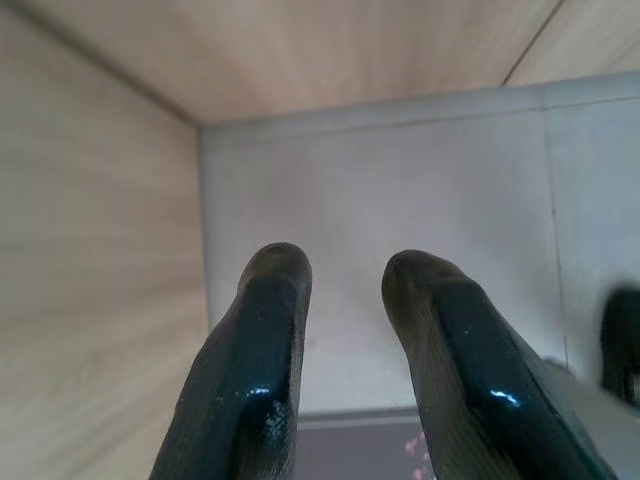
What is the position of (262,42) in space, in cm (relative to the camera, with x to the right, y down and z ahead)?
(-6.4, -20.6, 42.3)

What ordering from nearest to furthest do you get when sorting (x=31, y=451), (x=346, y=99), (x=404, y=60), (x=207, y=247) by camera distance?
(x=31, y=451) → (x=404, y=60) → (x=346, y=99) → (x=207, y=247)

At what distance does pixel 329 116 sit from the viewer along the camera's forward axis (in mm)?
661

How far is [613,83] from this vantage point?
0.611m

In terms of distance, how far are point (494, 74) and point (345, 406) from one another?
549mm

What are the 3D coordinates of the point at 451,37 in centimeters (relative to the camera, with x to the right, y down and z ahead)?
(14.2, -22.4, 44.7)

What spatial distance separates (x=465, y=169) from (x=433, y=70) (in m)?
0.175

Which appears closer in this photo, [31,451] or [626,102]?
[31,451]

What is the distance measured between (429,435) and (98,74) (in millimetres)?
490

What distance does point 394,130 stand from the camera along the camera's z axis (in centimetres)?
65.0

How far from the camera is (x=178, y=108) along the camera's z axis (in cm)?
59.0

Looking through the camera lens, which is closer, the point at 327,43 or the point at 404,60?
the point at 327,43

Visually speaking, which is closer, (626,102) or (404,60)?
(404,60)

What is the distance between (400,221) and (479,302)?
1.932ft

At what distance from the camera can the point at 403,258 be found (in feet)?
0.311

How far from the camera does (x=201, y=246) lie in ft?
2.172

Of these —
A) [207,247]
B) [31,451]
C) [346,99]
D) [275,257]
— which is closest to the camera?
[275,257]

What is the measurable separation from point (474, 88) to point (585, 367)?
0.453 metres

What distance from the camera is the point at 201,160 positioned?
0.686 meters

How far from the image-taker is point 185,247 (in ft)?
1.999

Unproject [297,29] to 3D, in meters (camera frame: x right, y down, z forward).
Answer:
(-0.026, -0.210, 0.405)

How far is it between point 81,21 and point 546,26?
1.537 ft

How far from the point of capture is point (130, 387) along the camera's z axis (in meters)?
0.454
